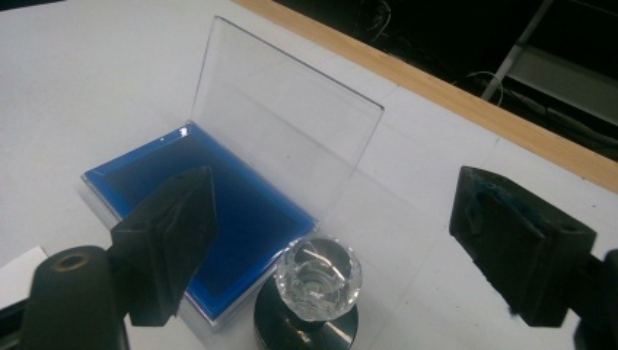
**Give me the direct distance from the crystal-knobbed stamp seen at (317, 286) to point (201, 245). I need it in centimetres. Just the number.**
5.1

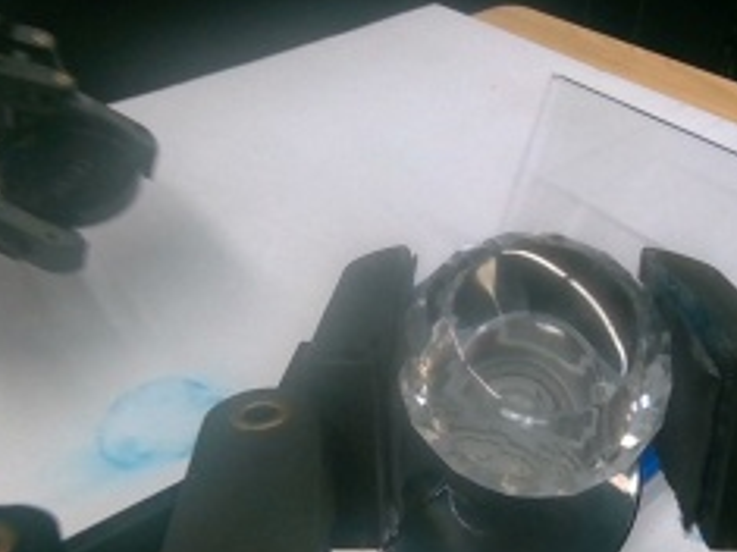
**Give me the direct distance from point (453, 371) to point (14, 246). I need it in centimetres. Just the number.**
23.3

